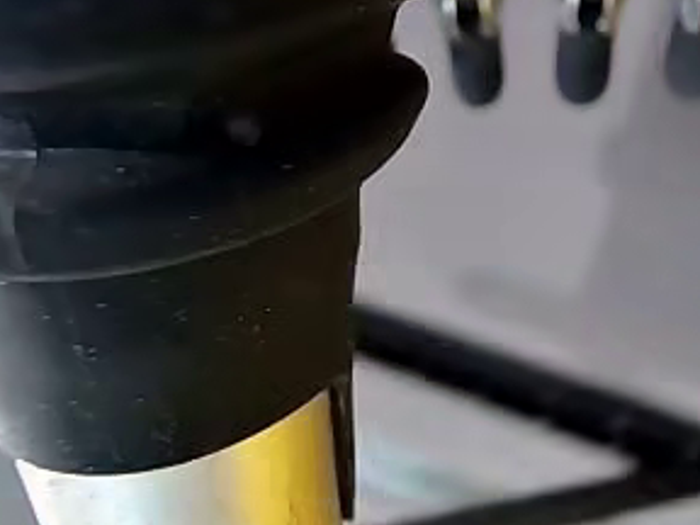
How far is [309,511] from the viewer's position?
80mm

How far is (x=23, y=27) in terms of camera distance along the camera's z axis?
0.046 metres

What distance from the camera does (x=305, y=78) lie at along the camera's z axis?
0.187ft

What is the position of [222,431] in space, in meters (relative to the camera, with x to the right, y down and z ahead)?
(-0.010, 0.014, 0.069)

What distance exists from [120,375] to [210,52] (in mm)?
28

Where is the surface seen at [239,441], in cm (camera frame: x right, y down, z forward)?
(-0.9, 1.6, 7.1)

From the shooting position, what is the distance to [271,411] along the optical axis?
7.1cm

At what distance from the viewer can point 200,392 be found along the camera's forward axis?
0.066 m

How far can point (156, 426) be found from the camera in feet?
0.220

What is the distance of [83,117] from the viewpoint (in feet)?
0.172

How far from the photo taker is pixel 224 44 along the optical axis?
4.9 centimetres

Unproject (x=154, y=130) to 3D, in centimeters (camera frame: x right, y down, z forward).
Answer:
(-1.3, -0.9, 5.3)

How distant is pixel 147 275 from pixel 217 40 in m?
0.019

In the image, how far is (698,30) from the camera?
141 millimetres
